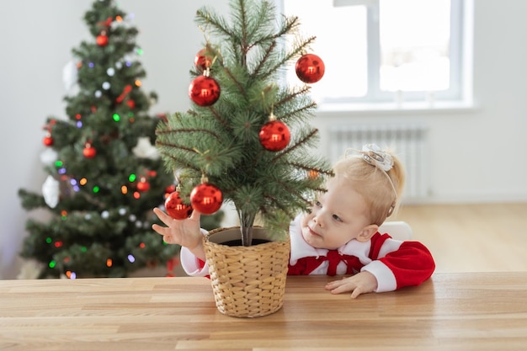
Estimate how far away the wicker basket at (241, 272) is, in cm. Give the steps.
Opposite edges: (238, 226), (238, 317)
Actual span: about 17.0 cm
Apparent span = 317 - 226 = 91 px
Focal length: about 610 px
Distance from the camera = focal length * actual span / apparent span = 610 * 17.0 / 91 = 114.0 cm
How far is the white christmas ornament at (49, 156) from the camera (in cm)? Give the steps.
Opposite edges: (39, 156), (57, 156)
Actual span: about 9.6 cm
Apparent span = 57 - 39 = 18 px
Distance from the camera = focal length * actual span / apparent span = 610 * 9.6 / 18 = 325.3 cm
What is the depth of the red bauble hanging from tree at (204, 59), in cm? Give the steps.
Opposite edges: (195, 67), (211, 53)
Actual span: about 3.8 cm
Apparent span = sqrt((211 - 195)^2 + (67 - 53)^2) = 21 px
Distance from the camera = focal length * actual span / apparent span = 610 * 3.8 / 21 = 110.4 cm
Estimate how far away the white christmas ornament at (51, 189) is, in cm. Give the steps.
Opposite edges: (50, 175), (50, 208)
Actual span: about 17.1 cm
Apparent span = 208 - 175 = 33 px
Distance from the camera = focal length * actual span / apparent span = 610 * 17.1 / 33 = 316.1 cm
